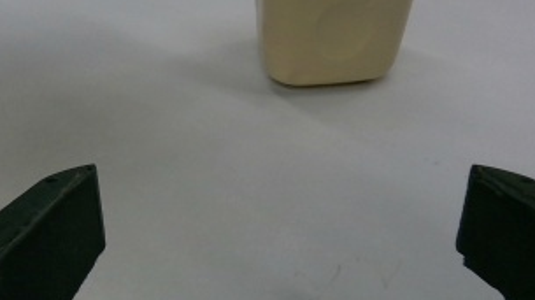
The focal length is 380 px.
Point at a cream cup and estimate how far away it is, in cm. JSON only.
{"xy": [334, 9], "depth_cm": 19.8}
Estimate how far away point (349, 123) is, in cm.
21.5
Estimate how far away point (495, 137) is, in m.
0.201
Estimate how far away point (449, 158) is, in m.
0.193
